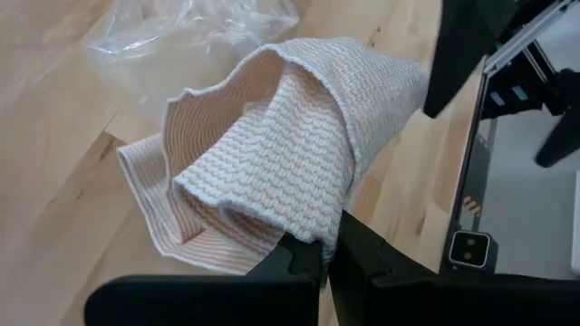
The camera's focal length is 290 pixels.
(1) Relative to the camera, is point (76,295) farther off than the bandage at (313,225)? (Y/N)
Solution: Y
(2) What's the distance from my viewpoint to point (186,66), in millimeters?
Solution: 238 millimeters
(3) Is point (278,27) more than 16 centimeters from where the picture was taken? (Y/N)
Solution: Y
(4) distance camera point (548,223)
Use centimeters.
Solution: 212.3 centimeters
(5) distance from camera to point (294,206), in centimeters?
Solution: 7.6 centimeters
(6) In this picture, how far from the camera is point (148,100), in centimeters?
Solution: 22.0 centimeters
